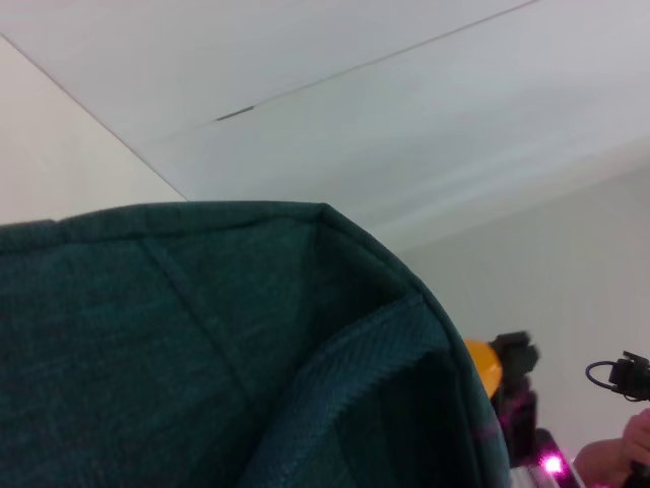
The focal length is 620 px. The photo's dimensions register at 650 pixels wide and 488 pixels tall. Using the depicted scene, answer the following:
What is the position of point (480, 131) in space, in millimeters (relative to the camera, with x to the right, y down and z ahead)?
(239, -170, 919)

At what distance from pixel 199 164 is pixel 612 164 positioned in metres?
0.948

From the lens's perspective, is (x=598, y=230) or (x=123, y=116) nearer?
(x=123, y=116)

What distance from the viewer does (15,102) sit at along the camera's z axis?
0.467 meters

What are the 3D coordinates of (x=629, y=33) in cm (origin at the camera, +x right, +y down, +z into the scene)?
(36.7, -25.3, 73.8)

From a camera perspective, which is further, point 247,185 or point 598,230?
point 598,230

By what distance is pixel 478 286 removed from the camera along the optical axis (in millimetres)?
1548

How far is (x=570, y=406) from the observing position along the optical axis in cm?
148.1

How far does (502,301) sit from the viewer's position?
153.4 centimetres

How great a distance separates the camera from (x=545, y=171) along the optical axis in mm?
1225

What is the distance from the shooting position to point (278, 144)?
0.791 m

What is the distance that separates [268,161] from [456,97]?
0.257m

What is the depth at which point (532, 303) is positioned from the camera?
1.521 metres

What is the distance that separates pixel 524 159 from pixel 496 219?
0.445m

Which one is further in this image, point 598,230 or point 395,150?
point 598,230

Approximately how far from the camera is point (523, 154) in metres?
1.080

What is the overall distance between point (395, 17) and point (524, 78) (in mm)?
273
